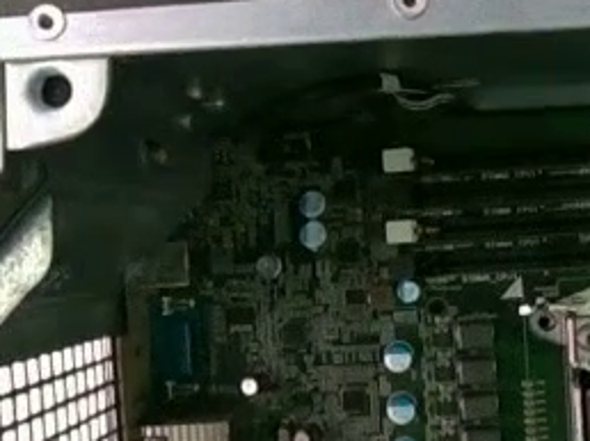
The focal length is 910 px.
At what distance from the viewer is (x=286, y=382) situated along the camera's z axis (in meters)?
0.274

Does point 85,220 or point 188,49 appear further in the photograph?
point 85,220

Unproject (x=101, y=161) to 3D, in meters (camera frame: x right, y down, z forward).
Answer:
(-0.032, -0.010, 0.162)

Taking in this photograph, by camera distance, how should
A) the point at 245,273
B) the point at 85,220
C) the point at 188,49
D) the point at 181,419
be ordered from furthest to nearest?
the point at 245,273
the point at 181,419
the point at 85,220
the point at 188,49

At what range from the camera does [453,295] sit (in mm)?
267

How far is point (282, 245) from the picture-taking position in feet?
0.903

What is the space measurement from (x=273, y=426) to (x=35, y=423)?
9.3 centimetres

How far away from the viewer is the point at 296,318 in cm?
27.4

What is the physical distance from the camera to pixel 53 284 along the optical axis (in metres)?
0.162

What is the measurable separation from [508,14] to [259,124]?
0.147m

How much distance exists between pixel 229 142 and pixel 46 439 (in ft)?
0.357

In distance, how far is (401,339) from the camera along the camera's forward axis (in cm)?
26.9

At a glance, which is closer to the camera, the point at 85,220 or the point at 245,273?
the point at 85,220

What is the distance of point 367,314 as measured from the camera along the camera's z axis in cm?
27.1

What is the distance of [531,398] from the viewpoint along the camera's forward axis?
10.34 inches

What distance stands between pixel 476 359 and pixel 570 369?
0.028 metres

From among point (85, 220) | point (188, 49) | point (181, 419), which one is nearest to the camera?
point (188, 49)

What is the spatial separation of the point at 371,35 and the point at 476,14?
15mm

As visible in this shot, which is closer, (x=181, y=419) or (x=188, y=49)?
(x=188, y=49)

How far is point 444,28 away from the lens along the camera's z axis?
122 mm

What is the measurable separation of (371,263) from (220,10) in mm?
154

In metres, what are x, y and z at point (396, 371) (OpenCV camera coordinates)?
(0.030, 0.044, 0.261)

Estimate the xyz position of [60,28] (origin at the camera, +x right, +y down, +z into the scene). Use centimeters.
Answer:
(-3.1, -2.6, 12.9)
